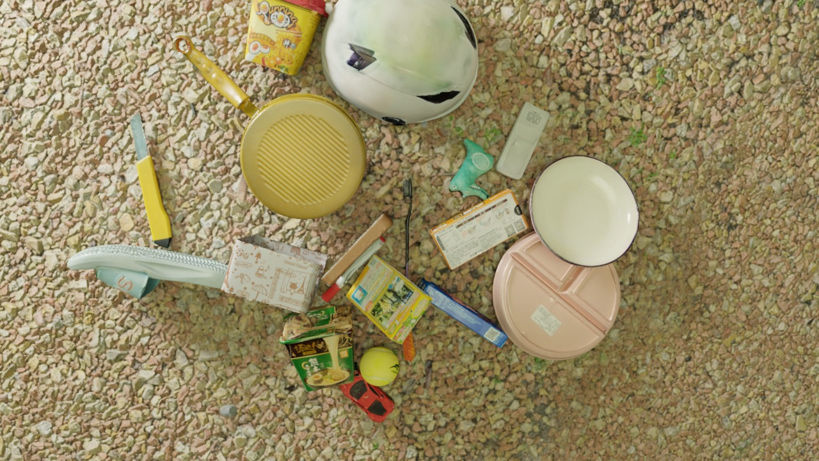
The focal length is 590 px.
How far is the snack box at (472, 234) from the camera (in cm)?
98.8
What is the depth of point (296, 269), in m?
0.84
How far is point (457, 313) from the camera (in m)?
0.96
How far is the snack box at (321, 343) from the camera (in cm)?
95.4
